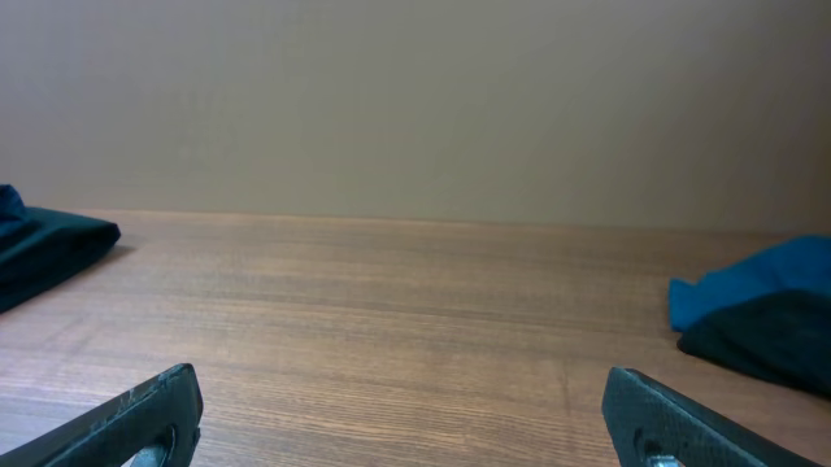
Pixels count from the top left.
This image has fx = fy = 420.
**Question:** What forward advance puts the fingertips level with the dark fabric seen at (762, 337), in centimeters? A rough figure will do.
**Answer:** 21 centimeters.

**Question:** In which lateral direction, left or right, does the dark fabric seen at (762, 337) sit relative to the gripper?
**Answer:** Right.

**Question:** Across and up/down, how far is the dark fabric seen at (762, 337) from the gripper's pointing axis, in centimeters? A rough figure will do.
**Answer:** 29 centimeters to the right and 15 centimeters down.

